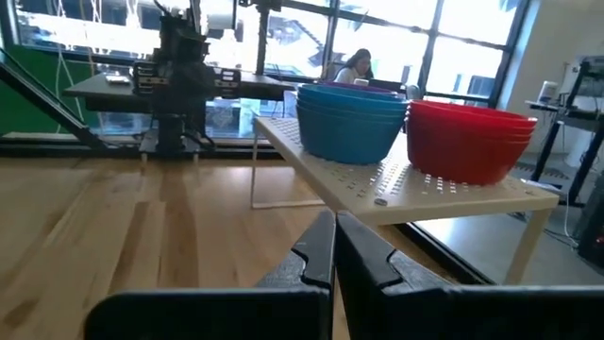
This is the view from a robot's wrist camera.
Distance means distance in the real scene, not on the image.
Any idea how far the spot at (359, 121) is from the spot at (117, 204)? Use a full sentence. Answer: The 3D distance between the spot at (359, 121) and the spot at (117, 204) comes to 40.5 centimeters.
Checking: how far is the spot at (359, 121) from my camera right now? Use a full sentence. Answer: From the look of it, the spot at (359, 121) is 29.0 centimeters from the camera.
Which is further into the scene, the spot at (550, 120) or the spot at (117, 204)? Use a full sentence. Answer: For the spot at (550, 120) versus the spot at (117, 204), the deeper object is the spot at (550, 120).
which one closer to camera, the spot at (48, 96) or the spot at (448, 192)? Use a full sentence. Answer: Of the spot at (448, 192) and the spot at (48, 96), the one nearer the lens is the spot at (448, 192).
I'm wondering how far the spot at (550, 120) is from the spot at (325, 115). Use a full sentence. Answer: As the crow flies, the spot at (325, 115) to the spot at (550, 120) is 398.5 centimeters.
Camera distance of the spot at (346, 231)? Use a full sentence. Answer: In this image, the depth of the spot at (346, 231) is roughly 8.6 centimeters.
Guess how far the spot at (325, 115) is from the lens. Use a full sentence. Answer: From the lens, the spot at (325, 115) is about 29.6 centimeters away.
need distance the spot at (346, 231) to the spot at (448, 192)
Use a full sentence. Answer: The spot at (346, 231) and the spot at (448, 192) sit about 21.9 centimeters from each other.
